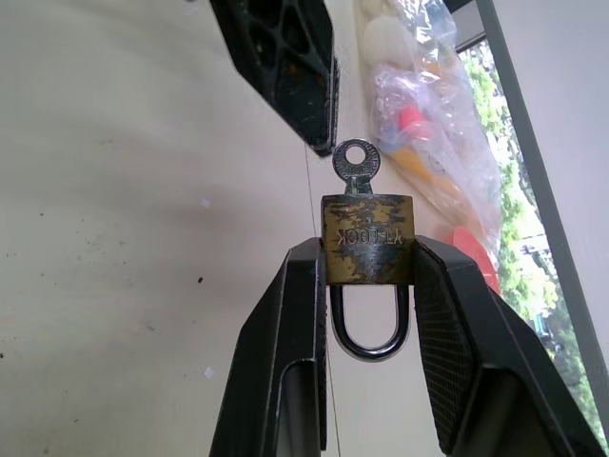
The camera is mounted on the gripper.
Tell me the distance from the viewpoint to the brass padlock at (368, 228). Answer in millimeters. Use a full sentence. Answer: The depth of the brass padlock at (368, 228) is 96 mm.
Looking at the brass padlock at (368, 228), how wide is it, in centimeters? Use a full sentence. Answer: The span of the brass padlock at (368, 228) from edge to edge is 2.2 cm.
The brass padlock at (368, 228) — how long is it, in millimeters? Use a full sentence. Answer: Measured along its longest side, the brass padlock at (368, 228) is about 63 mm.
